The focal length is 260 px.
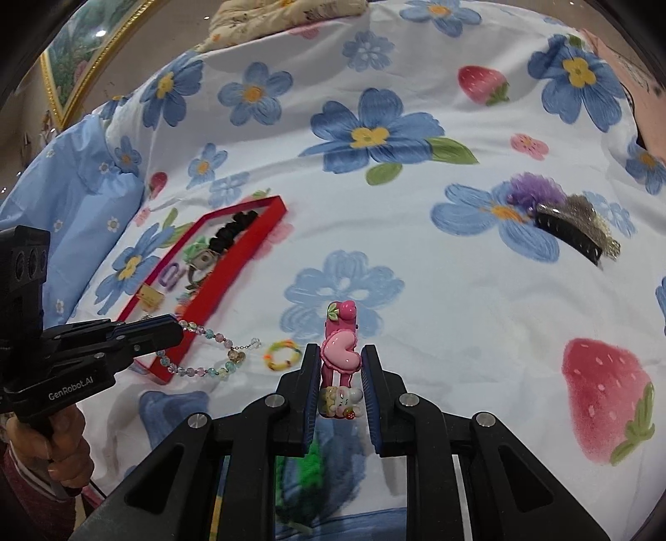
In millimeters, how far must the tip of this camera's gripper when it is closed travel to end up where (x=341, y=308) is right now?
25

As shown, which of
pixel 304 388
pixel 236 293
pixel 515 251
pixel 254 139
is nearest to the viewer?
pixel 304 388

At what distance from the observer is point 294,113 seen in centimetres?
46.9

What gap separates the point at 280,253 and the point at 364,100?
399 millimetres

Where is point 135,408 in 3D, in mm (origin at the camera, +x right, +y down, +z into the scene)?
(-189, 115, 162)

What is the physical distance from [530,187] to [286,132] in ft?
1.623

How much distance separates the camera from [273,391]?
174 millimetres

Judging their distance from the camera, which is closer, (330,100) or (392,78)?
(392,78)

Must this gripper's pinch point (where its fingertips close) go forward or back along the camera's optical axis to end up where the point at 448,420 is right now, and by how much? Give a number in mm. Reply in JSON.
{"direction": "back", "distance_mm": 59}

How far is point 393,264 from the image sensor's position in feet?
0.763

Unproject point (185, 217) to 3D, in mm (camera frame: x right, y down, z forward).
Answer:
(-357, -160, 506)

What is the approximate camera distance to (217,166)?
0.540m

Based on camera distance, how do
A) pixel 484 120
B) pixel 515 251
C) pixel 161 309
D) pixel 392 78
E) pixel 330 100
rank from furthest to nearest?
pixel 330 100
pixel 392 78
pixel 484 120
pixel 161 309
pixel 515 251

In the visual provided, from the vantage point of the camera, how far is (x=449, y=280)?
7.91 inches

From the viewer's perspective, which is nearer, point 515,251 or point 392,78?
point 515,251

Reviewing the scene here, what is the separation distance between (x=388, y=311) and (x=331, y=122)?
0.462m

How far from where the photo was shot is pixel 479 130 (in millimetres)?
358

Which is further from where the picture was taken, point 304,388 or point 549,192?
point 549,192

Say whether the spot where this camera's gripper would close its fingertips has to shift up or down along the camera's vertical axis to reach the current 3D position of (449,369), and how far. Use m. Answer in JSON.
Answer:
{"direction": "down", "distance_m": 0.020}

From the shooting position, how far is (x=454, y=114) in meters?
0.392

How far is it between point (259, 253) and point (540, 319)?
0.307 metres

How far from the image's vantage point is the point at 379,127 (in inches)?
17.31

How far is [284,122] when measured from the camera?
0.482m

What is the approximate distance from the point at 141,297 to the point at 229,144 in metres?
0.433

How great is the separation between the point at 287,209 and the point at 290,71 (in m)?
0.368

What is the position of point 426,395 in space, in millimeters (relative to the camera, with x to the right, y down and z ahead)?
(56, 70, 145)

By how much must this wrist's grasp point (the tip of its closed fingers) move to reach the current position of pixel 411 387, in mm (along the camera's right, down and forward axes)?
(47, 30, 24)
